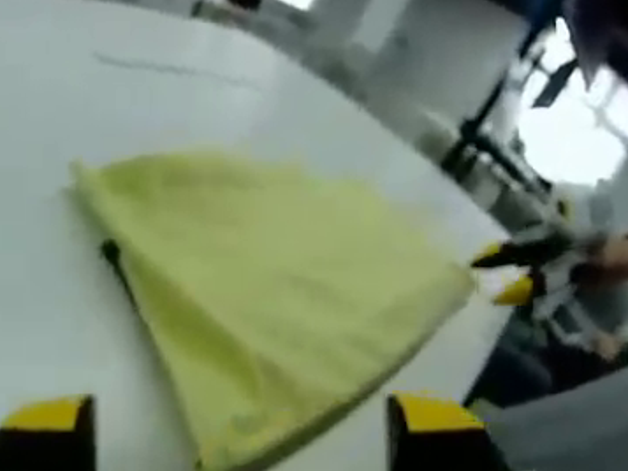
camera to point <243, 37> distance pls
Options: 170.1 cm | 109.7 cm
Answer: 109.7 cm
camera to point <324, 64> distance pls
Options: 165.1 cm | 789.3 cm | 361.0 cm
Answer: 361.0 cm
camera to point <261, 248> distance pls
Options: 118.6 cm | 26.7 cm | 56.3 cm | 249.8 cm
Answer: 26.7 cm
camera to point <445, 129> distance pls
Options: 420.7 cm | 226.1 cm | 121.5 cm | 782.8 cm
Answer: 226.1 cm
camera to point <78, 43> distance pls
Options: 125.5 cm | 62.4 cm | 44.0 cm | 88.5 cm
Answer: 44.0 cm
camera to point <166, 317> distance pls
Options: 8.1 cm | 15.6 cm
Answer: 15.6 cm
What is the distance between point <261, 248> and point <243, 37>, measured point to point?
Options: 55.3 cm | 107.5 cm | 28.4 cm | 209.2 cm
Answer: 107.5 cm
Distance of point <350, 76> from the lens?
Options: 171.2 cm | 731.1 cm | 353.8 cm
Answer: 353.8 cm
